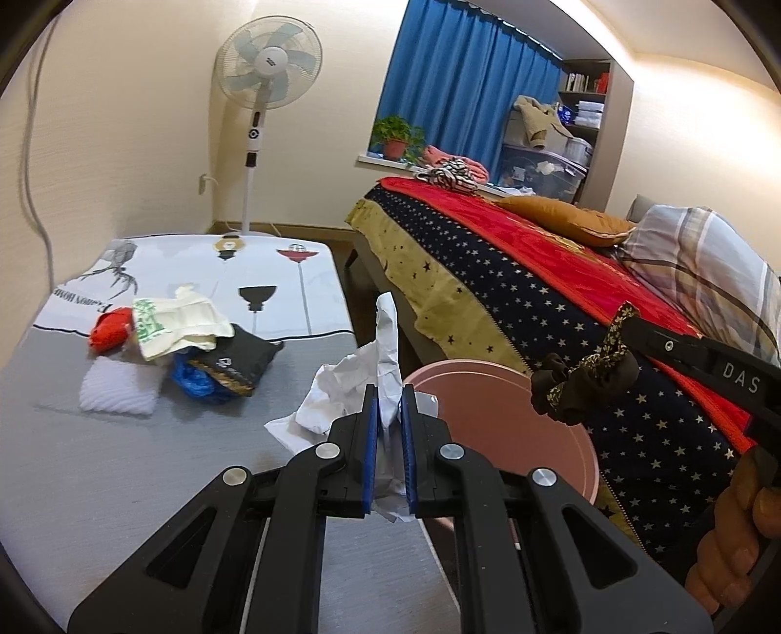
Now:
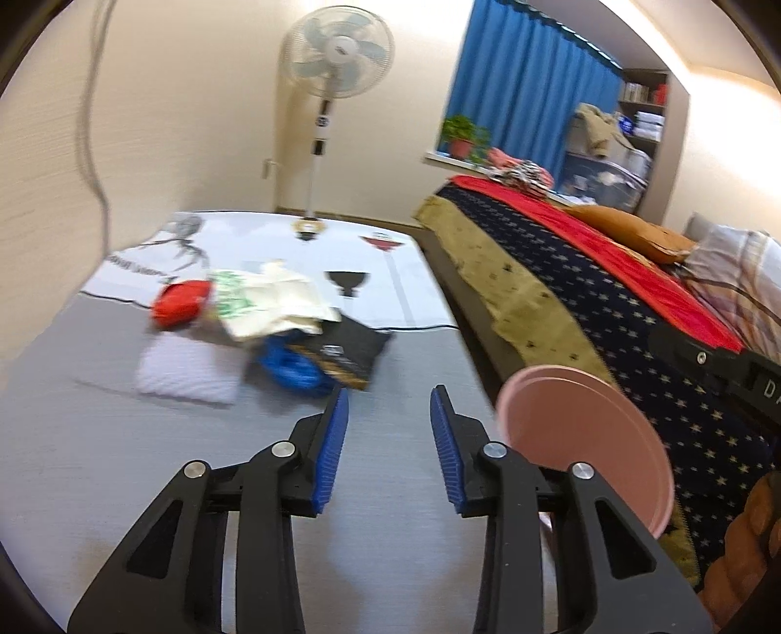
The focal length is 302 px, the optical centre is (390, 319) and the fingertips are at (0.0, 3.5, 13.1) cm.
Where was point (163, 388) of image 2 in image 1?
[99, 405]
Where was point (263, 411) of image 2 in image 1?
[176, 419]
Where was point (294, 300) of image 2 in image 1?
[198, 321]
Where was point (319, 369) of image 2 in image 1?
[213, 379]
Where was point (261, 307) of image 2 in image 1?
[168, 330]
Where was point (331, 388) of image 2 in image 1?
[228, 395]
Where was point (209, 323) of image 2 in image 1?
[133, 346]
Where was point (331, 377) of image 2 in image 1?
[223, 386]
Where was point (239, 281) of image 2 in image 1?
[152, 308]
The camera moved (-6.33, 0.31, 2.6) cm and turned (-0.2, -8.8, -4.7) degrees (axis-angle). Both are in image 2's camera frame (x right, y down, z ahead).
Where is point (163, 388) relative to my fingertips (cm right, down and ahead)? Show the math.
Same point in image 1: (99, 405)
Lens distortion: too large to triangulate
Estimated depth ≈ 17.5 cm
Right of the camera ≈ -17.1 cm
Down from the camera ≈ 5.2 cm
Offset = (right, down, depth) − fingertips = (-17.1, 5.2, 17.5) − (0.0, 3.5, 13.1) = (-17.1, 1.7, 4.4) cm
Would closing now pinch that exact spot? no
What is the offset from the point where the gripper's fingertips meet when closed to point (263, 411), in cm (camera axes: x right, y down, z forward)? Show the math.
Same point in image 1: (176, 419)
Lens distortion: too large to triangulate
Estimated depth ≈ 19.9 cm
Right of the camera ≈ -9.3 cm
Down from the camera ≈ 6.8 cm
Offset = (right, down, depth) − fingertips = (-9.3, 6.8, 19.9) − (0.0, 3.5, 13.1) = (-9.3, 3.3, 6.8) cm
Would closing now pinch that exact spot? no
